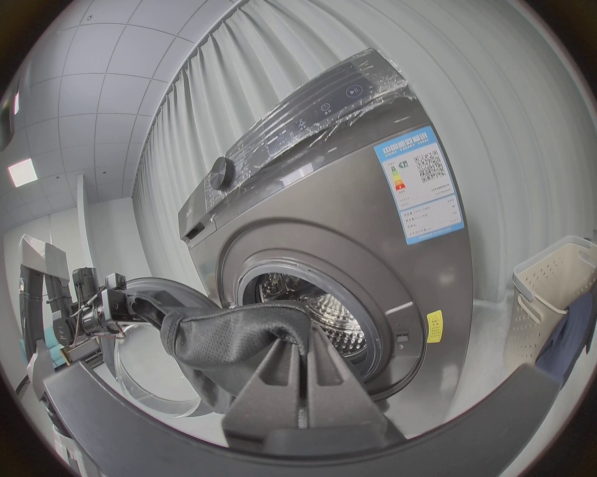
Measured in 3D, the distance from the surface at (302,160) to the surface at (308,92) is 9.6cm.
In this image, the depth of the surface at (302,160) is roughly 19.2cm.
Out of the surface at (401,273) and the surface at (253,144), closest to the camera is the surface at (401,273).
The surface at (213,284) is more remote from the camera than the surface at (308,92) by 24.0cm.
The camera is separated from the surface at (288,167) by 20.4cm.
The camera is separated from the surface at (200,104) by 100.0cm.
The real-world distance between the surface at (288,167) and the surface at (253,144) is approximately 7.8cm.
